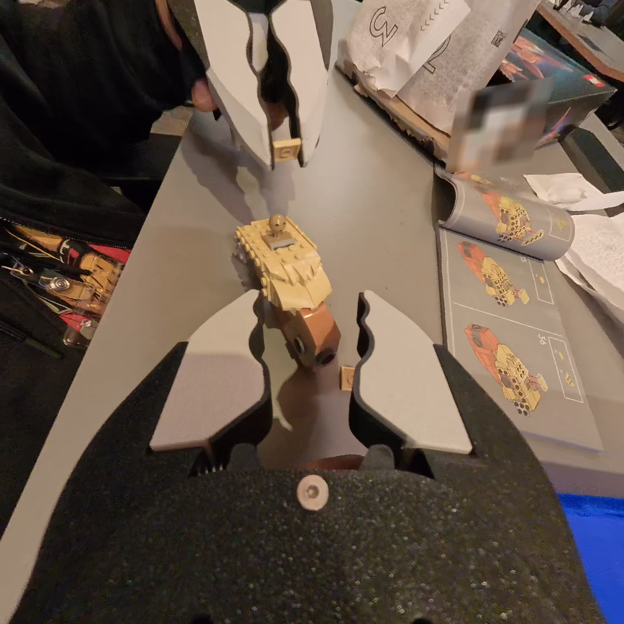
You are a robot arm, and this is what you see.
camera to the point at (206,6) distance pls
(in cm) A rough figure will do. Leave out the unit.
14

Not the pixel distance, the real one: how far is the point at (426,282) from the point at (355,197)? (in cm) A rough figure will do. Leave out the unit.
11

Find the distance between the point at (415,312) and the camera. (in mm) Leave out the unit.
220

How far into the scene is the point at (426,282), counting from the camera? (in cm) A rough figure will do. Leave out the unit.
24

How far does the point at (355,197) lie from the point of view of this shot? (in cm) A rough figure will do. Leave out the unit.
27

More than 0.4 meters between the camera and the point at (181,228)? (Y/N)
N

